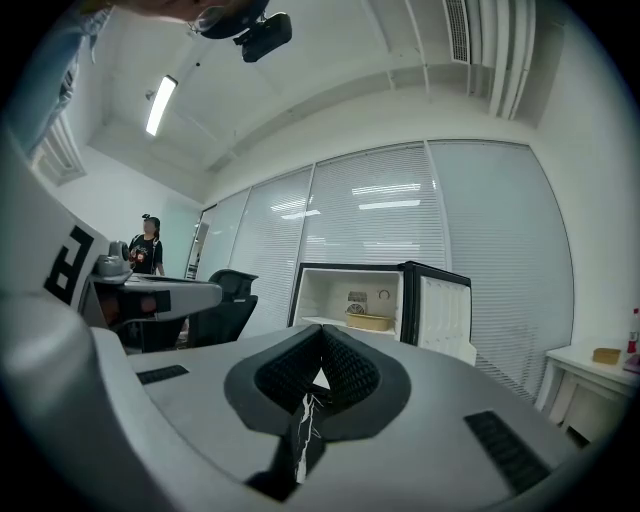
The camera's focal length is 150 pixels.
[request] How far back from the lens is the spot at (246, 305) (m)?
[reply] 0.92 m
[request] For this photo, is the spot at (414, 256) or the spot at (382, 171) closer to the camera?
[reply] the spot at (414, 256)
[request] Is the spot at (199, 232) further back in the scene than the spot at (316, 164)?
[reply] yes
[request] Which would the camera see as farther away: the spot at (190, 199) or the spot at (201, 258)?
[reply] the spot at (190, 199)
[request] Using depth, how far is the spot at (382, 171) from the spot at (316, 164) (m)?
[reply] 0.71 m
